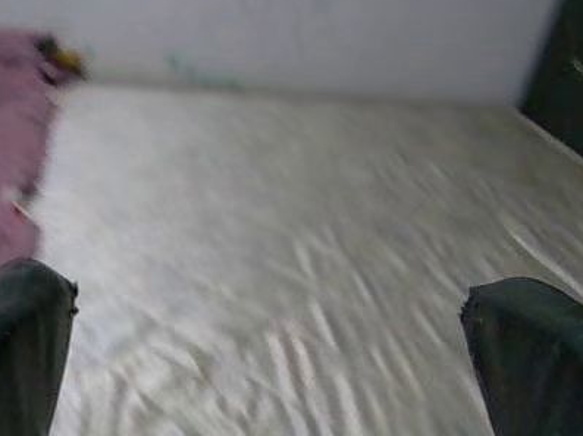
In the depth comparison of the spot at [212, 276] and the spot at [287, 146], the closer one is the spot at [212, 276].
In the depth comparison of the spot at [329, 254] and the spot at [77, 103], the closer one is the spot at [329, 254].
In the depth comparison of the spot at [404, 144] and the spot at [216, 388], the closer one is the spot at [216, 388].
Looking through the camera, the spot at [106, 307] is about 67.5 cm away.
